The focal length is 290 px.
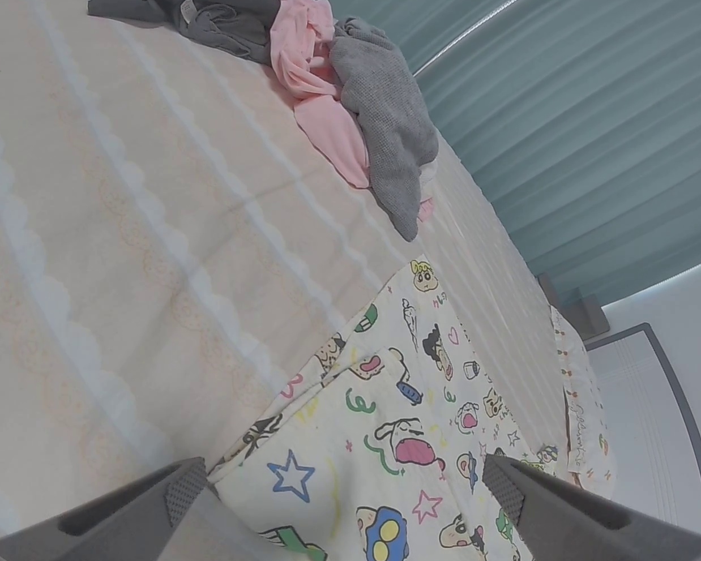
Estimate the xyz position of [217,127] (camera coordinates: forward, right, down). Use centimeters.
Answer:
(24.1, -11.9, -14.3)

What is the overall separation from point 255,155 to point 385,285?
0.583 ft

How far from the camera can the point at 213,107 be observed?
250 millimetres

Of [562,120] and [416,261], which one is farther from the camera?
[562,120]

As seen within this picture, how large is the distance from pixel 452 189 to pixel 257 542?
32.12 inches

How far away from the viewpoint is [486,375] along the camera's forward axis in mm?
368

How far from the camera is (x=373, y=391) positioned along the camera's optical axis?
18.7 centimetres

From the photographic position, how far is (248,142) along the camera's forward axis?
0.26 metres

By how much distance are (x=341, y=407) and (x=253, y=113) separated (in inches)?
11.98

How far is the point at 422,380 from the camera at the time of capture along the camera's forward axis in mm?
269

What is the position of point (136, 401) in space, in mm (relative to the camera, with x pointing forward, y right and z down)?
(110, -101, 54)

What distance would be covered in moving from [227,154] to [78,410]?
21.9 cm

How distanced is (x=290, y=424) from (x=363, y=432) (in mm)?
55

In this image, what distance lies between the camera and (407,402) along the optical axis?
18.7 cm

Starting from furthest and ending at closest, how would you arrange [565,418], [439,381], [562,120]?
[562,120]
[565,418]
[439,381]

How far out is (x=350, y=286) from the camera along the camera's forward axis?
264 millimetres

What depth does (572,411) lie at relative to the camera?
2.274 ft

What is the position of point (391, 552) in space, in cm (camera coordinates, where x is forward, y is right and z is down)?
(13.5, 2.7, 16.7)

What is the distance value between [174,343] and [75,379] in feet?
0.17

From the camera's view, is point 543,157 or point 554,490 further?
point 543,157

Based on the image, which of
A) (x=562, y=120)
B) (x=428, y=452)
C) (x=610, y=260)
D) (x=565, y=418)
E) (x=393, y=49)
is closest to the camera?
(x=428, y=452)

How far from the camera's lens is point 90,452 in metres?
0.09

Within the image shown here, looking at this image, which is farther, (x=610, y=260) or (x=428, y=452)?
(x=610, y=260)
